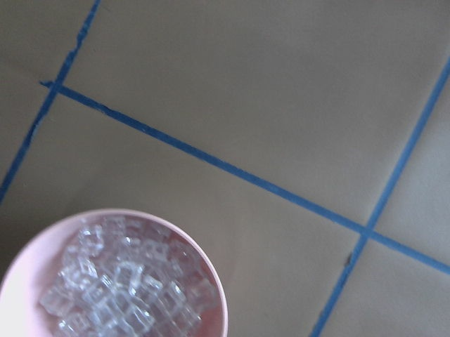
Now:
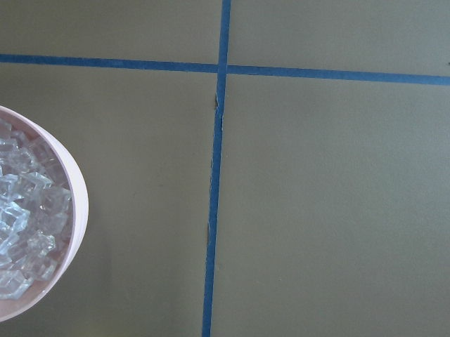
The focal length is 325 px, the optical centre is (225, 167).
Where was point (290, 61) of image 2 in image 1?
[429, 250]
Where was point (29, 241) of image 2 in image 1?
out of view
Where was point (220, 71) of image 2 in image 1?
[364, 234]
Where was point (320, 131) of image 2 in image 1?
[428, 322]
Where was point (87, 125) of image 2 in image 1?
[222, 233]
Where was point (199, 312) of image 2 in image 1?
out of view
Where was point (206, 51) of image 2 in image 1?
[358, 210]
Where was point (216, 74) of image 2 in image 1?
[359, 235]
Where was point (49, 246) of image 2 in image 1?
out of view
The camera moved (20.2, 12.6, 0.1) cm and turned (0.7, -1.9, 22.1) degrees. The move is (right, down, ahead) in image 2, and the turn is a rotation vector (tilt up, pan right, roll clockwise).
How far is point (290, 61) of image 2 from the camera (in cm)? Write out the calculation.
In image 1: (429, 250)
Lens distortion: small
Without the rotation = (429, 250) rotated by (-0.7, 1.9, -22.1) degrees = (462, 169)
Disparity in x = 462 - 290 = 172 px
Pixels from centre = 462 - 225 = 237 px
Depth = (focal length * move right - pixels from centre * move ahead) / disparity = (325 * 20.2 - 237 * 0.1) / 172 = (6565 - 23.7) / 172 = 6541.3 / 172 = 38.0 cm
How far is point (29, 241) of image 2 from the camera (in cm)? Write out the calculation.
In image 1: out of view, so can't triangulate
Depth by eye ~ 32.7 cm
